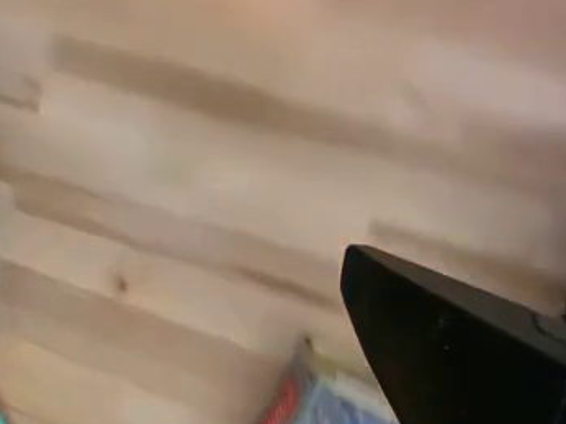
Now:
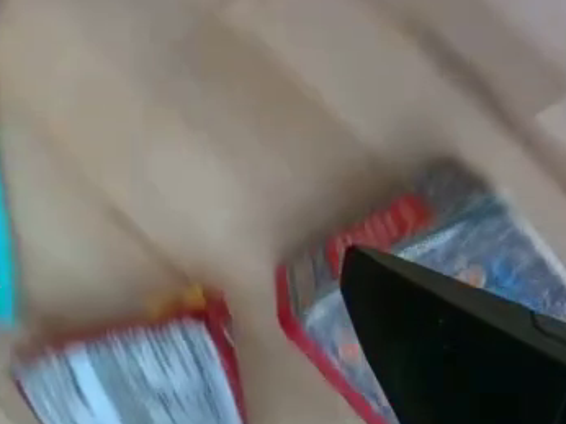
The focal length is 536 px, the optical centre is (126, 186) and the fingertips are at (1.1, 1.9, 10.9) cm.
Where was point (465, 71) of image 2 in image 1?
[282, 283]
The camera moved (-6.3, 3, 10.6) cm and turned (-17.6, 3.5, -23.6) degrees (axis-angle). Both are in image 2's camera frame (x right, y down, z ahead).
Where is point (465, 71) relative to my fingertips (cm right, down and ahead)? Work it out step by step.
Match in image 1: (282, 283)
Lens distortion: small
Without the rotation = (282, 283) rotated by (17.6, -3.5, 23.6) degrees = (228, 167)
Shift in x = 228 − 465 = -237 px
Pixels from centre = 228 − 126 = 102 px
Depth = (focal length × move right − pixels from centre × move ahead) / shift = (536 × (-6.3) − 102 × 10.6) / (-237) = (-3376.8 − 1081.2) / (-237) = -4458 / (-237) = 18.8 cm
Right of the camera = (x − centre x) × depth / focal length = (465 − 126) × 18.8 / 536 = 11.9 cm
Down from the camera = (y − centre y) × depth / focal length = (71 − 186) × 18.8 / 536 = -4.0 cm
Offset = (right, down, depth) − fingertips = (11.9, -4.0, 18.8) − (1.1, 1.9, 10.9) = (10.8, -5.9, 7.9) cm
Would the fingertips close on that exact spot? no
